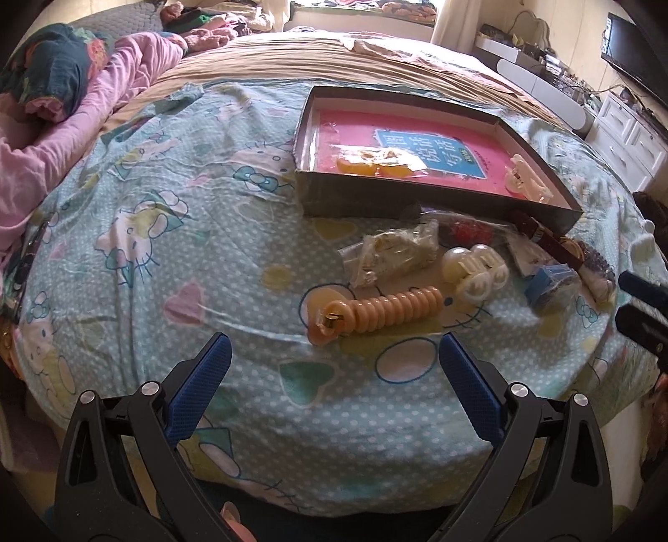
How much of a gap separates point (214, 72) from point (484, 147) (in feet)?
2.219

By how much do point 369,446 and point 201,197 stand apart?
0.224 metres

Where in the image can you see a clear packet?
[393, 252]

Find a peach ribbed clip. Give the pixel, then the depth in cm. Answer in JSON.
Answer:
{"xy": [375, 311], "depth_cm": 13.2}

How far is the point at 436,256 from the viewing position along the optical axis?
6.91 inches

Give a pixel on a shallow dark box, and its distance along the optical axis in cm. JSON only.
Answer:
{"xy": [423, 199], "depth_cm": 17.1}

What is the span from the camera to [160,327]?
0.135 meters

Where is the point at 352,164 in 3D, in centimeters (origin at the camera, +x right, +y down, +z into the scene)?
(1.7, -8.7, 20.9)

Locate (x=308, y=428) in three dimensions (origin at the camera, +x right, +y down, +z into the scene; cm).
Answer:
(-1.3, 8.1, 11.0)

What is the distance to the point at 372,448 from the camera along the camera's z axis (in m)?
0.102

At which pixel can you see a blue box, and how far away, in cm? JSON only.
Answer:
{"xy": [551, 288], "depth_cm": 13.4}

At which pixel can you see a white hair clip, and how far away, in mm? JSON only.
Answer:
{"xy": [523, 178], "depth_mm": 216}

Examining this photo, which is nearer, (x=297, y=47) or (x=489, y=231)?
(x=489, y=231)

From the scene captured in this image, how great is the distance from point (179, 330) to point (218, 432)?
0.066 m

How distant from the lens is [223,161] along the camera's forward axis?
23.3cm

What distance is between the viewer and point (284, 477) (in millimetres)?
104

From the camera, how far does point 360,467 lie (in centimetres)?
10.0

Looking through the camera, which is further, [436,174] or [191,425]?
[436,174]

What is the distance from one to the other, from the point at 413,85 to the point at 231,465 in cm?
66.0

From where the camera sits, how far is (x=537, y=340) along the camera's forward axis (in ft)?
0.449

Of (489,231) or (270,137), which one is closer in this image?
(489,231)

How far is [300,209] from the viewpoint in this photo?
7.68 inches
